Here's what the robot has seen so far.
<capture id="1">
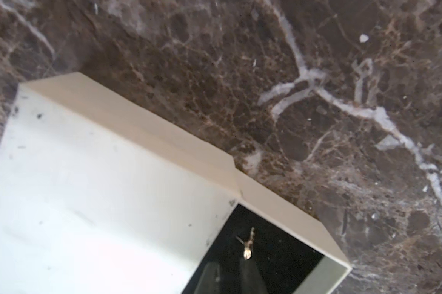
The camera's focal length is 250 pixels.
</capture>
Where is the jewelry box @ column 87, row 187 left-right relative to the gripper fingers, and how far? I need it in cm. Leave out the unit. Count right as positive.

-5.0

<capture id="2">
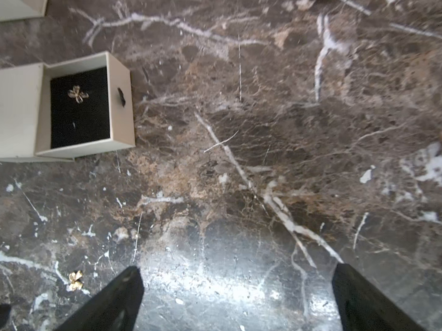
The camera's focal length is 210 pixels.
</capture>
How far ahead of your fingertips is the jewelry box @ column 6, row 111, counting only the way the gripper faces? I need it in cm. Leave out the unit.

11.9

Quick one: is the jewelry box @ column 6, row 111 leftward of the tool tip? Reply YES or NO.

YES

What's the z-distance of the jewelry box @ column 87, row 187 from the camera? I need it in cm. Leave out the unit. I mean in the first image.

8.7

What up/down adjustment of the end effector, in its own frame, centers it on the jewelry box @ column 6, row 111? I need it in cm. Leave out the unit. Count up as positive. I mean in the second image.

4.2

